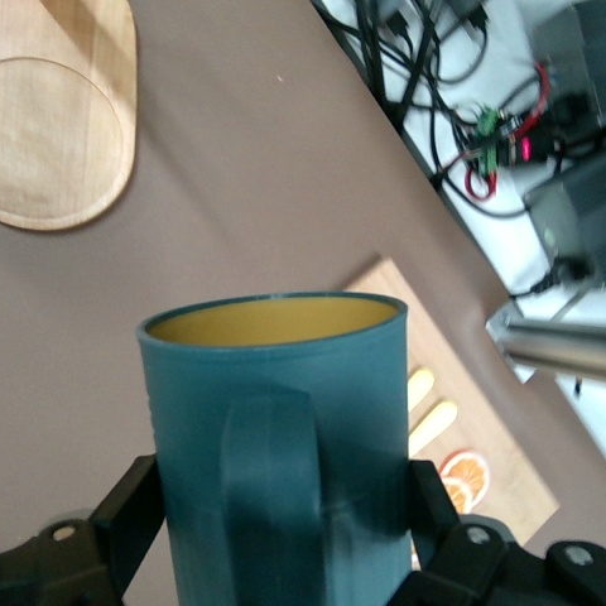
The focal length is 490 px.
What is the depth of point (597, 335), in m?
0.393
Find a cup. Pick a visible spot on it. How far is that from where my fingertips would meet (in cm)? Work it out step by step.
Where the fingertips would meet: at (285, 493), depth ≈ 16.4 cm
Cup: at (277, 390), depth ≈ 10.8 cm
Forward = object depth - fingertip depth = 10.8 - 16.4 = -5.6 cm
Right of the fingertips ≈ 0.2 cm
Down from the fingertips ≈ -4.4 cm
Total distance = sqrt(forward^2 + right^2 + down^2) = sqrt((-5.6)^2 + 0.2^2 + (-4.4)^2) = 7.1 cm
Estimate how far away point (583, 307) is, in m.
0.548
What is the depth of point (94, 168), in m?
0.377
